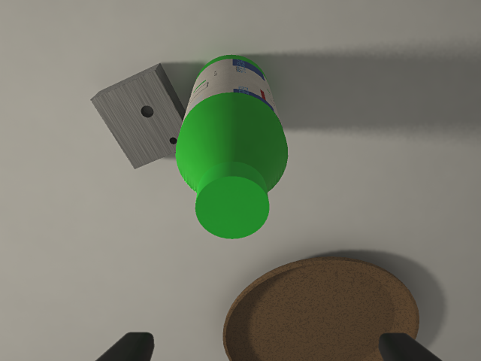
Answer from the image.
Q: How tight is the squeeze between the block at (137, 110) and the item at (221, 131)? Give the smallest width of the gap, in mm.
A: 10
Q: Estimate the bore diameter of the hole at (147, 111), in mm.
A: 9
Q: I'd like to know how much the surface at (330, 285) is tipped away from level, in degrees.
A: 0
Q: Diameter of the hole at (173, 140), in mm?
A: 6
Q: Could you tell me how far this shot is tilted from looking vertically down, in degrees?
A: 29
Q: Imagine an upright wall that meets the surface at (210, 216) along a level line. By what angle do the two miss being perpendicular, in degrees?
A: 0
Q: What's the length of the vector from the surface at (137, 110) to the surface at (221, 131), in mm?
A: 128
